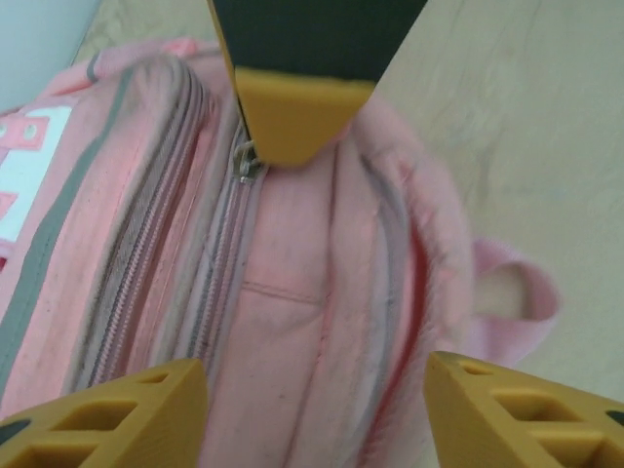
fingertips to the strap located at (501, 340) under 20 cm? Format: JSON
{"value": true}
